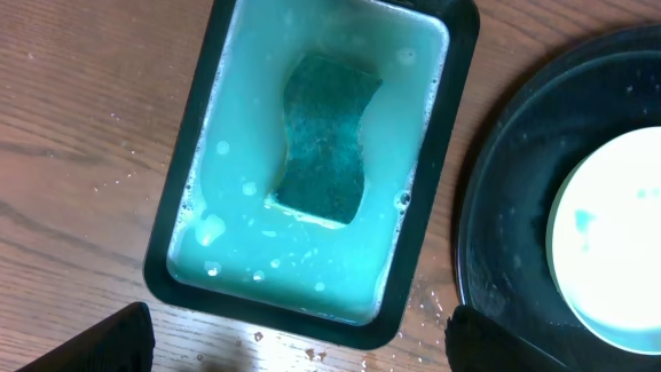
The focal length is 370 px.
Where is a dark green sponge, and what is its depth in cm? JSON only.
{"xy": [329, 88], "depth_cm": 29.0}
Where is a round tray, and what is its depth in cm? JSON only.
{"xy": [591, 99], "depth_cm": 30.4}
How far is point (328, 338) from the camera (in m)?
0.295
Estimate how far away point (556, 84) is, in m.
0.300
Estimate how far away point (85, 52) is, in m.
0.284
